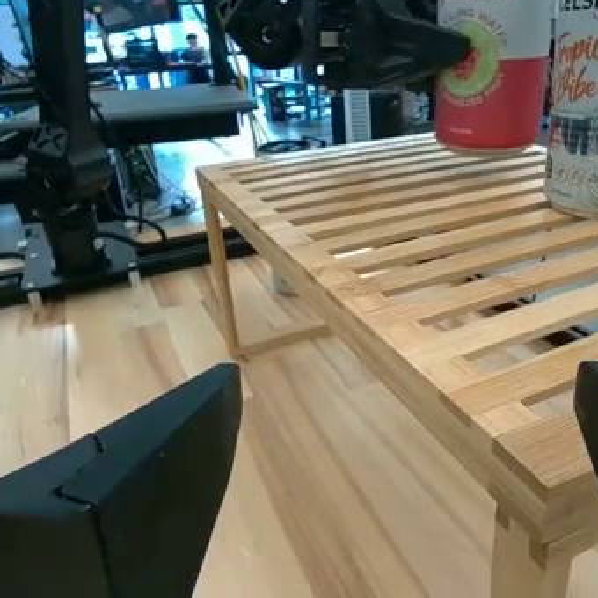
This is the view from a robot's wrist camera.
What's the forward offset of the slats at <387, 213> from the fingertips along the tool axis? It's 0.204 m.
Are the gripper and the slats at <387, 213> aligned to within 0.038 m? yes
